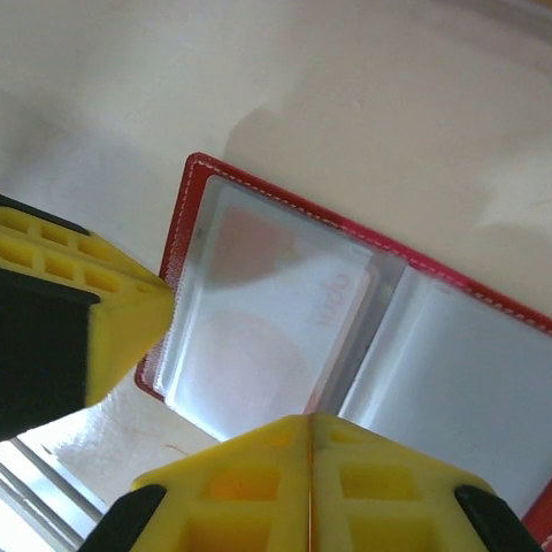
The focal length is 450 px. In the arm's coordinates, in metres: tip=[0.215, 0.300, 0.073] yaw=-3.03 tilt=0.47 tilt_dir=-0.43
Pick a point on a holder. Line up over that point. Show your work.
Holder: pixel (478, 367)
Spot straight below the gripper: (376, 351)
Offset right in the picture: about 0.030 m
Offset up in the picture: about 0.000 m
Picture right, in the arm's axes = (cos(yaw), sin(yaw)) = (cos(-3.03), sin(-3.03)) = (-0.994, -0.111)
Picture up, in the arm's axes = (-sin(yaw), cos(yaw)) = (0.111, -0.994)
Move = offset right * picture right + offset up * picture up = 0.030 * (-0.994, -0.111) + 0.000 * (0.111, -0.994) = (-0.030, -0.003) m
New position = tip + move = (0.215, 0.300) + (-0.030, -0.003) = (0.185, 0.297) m
Length of the move = sqrt((-0.030)^2 + (-0.003)^2) = 0.030 m
Lined up before the move (within 0.02 m)? 0.030 >= 0.02, so no
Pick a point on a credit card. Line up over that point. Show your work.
Credit card: pixel (274, 309)
Spot straight below the gripper: (376, 351)
Offset right in the picture: about -0.035 m
Offset up in the picture: about 0.009 m
Picture right, in the arm's axes = (cos(yaw), sin(yaw)) = (cos(-3.03), sin(-3.03)) = (-0.994, -0.111)
Picture up, in the arm's axes = (-sin(yaw), cos(yaw)) = (0.111, -0.994)
Move = offset right * picture right + offset up * picture up = -0.035 * (-0.994, -0.111) + 0.009 * (0.111, -0.994) = (0.036, -0.005) m
New position = tip + move = (0.215, 0.300) + (0.036, -0.005) = (0.251, 0.295) m
Length of the move = sqrt(0.036^2 + (-0.005)^2) = 0.036 m
Lined up before the move (within 0.02 m)? 0.036 >= 0.02, so no
